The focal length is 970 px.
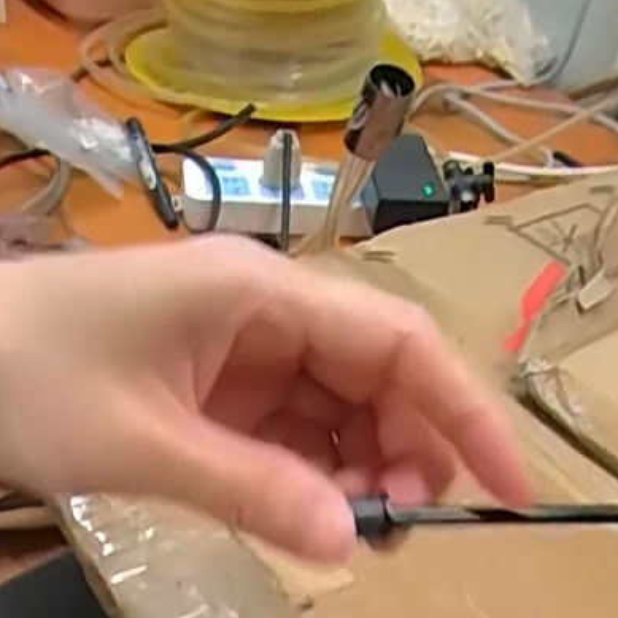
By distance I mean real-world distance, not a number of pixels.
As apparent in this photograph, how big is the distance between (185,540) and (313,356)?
99 mm

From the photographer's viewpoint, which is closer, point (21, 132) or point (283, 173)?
point (283, 173)

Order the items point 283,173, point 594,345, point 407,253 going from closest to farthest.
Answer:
1. point 594,345
2. point 407,253
3. point 283,173

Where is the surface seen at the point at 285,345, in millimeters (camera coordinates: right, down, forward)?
(-5, 8, 206)

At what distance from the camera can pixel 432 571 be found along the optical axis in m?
0.287

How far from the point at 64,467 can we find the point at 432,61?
1001mm

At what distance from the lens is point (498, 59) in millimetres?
1142

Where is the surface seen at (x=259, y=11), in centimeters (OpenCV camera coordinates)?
(-4.7, -27.6, 91.7)

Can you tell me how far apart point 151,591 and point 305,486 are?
10.1 centimetres

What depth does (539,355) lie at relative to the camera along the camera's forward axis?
0.369m

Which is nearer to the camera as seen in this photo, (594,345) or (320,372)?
(320,372)

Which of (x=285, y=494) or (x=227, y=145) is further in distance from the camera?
(x=227, y=145)

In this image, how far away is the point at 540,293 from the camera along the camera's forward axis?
1.258ft

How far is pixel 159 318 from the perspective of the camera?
7.64 inches

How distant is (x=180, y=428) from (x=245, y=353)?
22mm

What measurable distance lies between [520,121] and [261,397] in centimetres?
91.0

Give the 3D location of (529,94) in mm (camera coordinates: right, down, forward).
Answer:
(243, -236, 1099)

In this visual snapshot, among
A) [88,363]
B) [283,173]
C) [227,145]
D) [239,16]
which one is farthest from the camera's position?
[239,16]

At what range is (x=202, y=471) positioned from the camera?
19.3 cm

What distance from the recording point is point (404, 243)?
459 millimetres

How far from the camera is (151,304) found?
19.4cm

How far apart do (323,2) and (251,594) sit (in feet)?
2.410

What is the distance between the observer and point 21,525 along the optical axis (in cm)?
46.3
